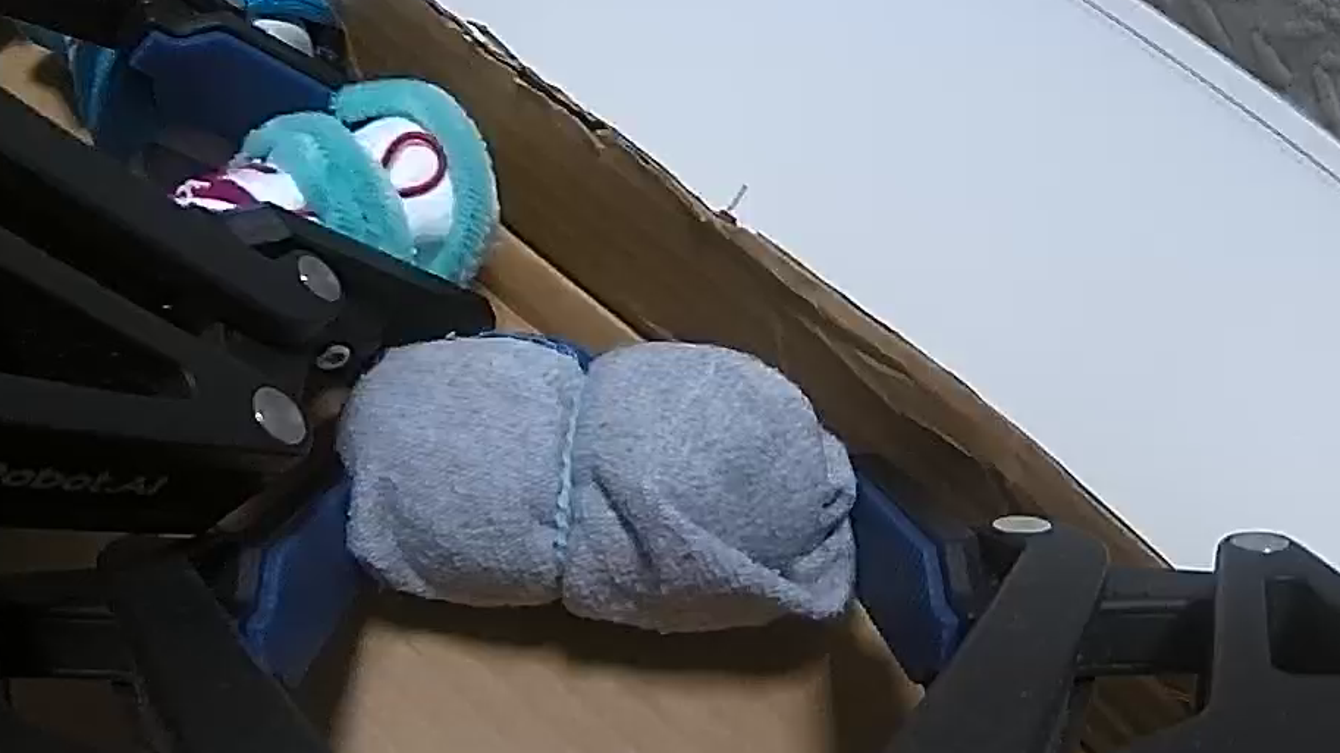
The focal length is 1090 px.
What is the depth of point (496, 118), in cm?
18.3
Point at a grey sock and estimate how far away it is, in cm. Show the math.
Location: (674, 485)
Endpoints: (351, 476), (853, 493)
Size in pixels = √((853 - 351)² + (493 - 476)²) = 502 px
Real size ≈ 6.1 cm
Depth = focal length · real size / size in pixels = 1090 · 6.1 / 502 = 13.2 cm
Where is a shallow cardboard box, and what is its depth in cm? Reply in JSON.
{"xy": [397, 697], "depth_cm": 15.0}
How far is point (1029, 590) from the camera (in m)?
0.09
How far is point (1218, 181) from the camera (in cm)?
24.8
